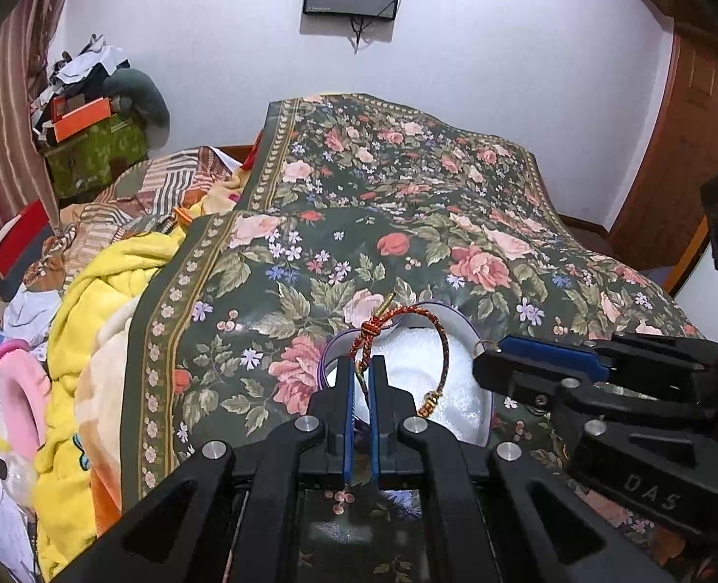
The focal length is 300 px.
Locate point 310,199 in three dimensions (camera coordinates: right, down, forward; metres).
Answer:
(-0.075, -0.143, 0.449)

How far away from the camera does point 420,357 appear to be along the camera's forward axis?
0.583ft

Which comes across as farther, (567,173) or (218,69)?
(567,173)

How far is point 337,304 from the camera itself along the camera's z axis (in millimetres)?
223

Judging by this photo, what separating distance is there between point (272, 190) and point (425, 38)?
124.0 centimetres

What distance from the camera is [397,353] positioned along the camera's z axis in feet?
0.591

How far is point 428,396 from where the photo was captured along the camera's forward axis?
15.6cm

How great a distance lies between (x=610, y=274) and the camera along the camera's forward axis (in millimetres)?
291

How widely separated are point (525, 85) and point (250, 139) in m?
1.486

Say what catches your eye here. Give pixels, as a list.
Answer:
- red-and-gold braided cord bracelet (444,341)
- wooden door (680,121)

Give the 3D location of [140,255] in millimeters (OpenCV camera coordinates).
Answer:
(-272, -45, 299)

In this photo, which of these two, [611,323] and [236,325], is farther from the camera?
[611,323]

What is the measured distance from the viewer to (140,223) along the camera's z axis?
1.871ft

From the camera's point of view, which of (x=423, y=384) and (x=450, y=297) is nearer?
(x=423, y=384)

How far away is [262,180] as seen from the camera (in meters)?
0.464

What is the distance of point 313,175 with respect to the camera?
1.564 ft

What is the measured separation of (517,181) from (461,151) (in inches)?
7.16

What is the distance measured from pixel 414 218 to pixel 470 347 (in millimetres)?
170
